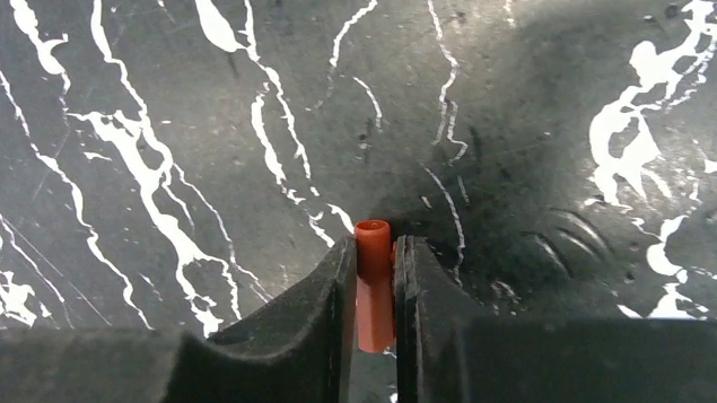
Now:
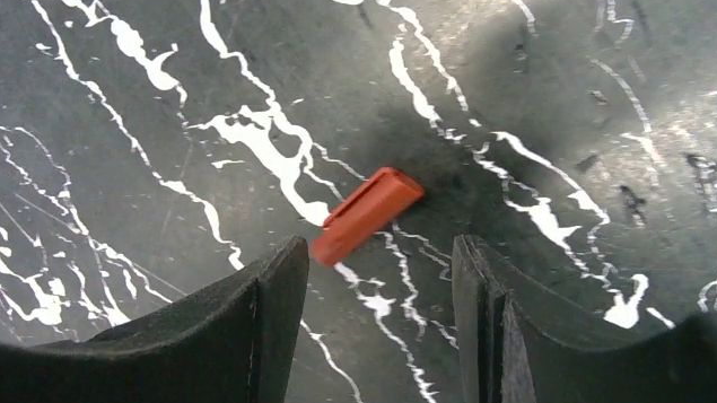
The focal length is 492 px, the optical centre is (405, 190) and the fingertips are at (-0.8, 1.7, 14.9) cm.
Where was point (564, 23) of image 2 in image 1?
[407, 127]
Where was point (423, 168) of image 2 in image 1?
[264, 217]
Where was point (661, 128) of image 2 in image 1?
[474, 248]
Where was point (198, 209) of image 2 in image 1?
[66, 189]
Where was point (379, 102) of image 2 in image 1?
[236, 146]
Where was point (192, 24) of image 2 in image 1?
[84, 21]
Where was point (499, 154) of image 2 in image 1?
[330, 225]
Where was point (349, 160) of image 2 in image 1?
[202, 189]
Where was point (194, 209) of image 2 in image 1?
[63, 188]
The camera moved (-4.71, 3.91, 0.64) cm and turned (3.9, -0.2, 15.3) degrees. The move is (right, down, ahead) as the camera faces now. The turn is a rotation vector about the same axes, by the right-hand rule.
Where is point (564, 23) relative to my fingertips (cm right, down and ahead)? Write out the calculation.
In image 1: (407, 127)
Lens distortion: small
Corrected for the turn = (407, 127) rotated by (-3.9, 0.2, -15.3) degrees = (397, 162)
Parallax in x = 397 - 564 = -167 px
Pixels from centre = 397 - 405 = -8 px
Depth = (focal length · move right - pixels from centre · move ahead) / parallax = (492 · (-4.71) - (-8) · 0.64) / (-167) = (-2317.32 - (-5.12)) / (-167) = -2312.2 / (-167) = 13.8 cm
Right of the camera = (x - centre x) · depth / focal length = (564 - 405) · 13.8 / 492 = 4.5 cm
Down from the camera = (y - centre y) · depth / focal length = (23 - 190) · 13.8 / 492 = -4.7 cm
From the fingertips = (right, down, depth) - fingertips = (4.5, -4.7, 13.8) - (-0.8, 1.7, 14.9) = (5.3, -6.4, -1.1) cm
Would closing now pinch that exact spot? no
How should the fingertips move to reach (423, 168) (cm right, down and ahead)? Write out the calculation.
In image 1: (264, 217)
Lens distortion: small
Corrected for the turn = (264, 217) rotated by (-3.9, 0.2, -15.3) degrees = (281, 287)
Parallax in x = 281 - 423 = -142 px
Pixels from centre = 281 - 405 = -124 px
Depth = (focal length · move right - pixels from centre · move ahead) / parallax = (492 · (-4.71) - (-124) · 0.64) / (-142) = (-2317.32 - (-79.36)) / (-142) = -2237.96 / (-142) = 15.8 cm
Right of the camera = (x - centre x) · depth / focal length = (423 - 405) · 15.8 / 492 = 0.6 cm
Down from the camera = (y - centre y) · depth / focal length = (168 - 190) · 15.8 / 492 = -0.7 cm
From the fingertips = (right, down, depth) - fingertips = (0.6, -0.7, 15.8) - (-0.8, 1.7, 14.9) = (1.4, -2.4, 0.9) cm
Would closing now pinch that exact spot? no
